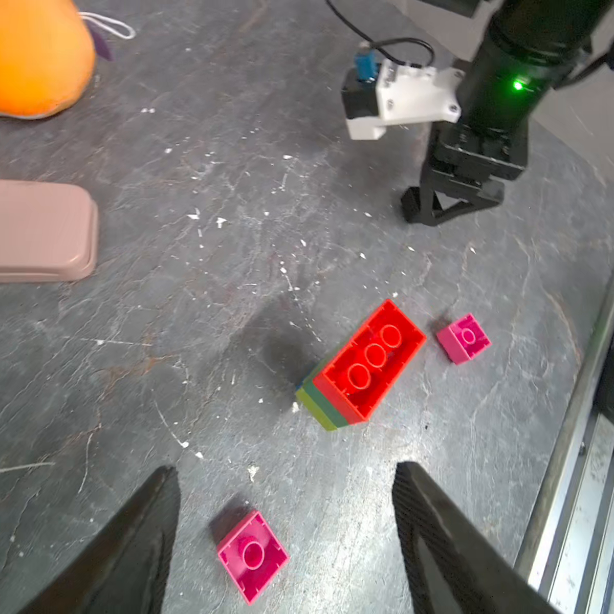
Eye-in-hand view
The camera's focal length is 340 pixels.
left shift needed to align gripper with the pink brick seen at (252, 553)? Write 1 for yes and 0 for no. 1
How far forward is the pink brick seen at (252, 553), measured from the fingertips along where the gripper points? Around 5.5 cm
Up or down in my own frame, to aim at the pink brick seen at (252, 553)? Down
